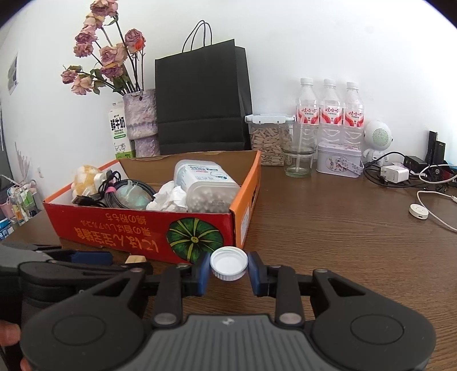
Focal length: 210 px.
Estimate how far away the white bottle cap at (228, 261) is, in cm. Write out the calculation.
Actual size ≈ 2.4 cm
Edges: (228, 246), (228, 281)
Size in pixels = 281 − 246 = 35 px
Depth = focal length × actual size ÷ size in pixels = 210 × 2.4 ÷ 35 = 14.4 cm
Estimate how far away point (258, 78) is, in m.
0.508
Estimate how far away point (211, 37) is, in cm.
46.2
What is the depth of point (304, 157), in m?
0.419
